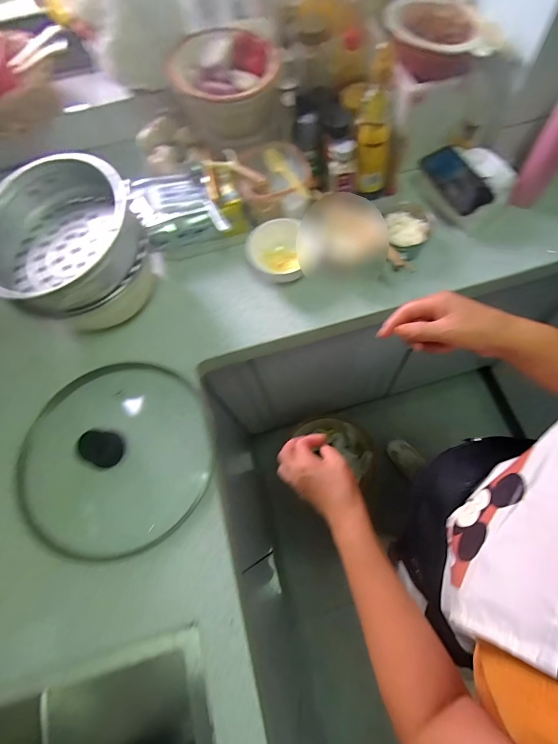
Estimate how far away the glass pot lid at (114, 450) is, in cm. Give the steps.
Opposite edges: (116, 364), (116, 559)
Physical span ≈ 31.2 cm
Span in the image = 559 − 364 = 195 px
Focal length ≈ 340 px
Depth = focal length × physical span ÷ span in the image = 340 × 31.2 ÷ 195 = 54.4 cm
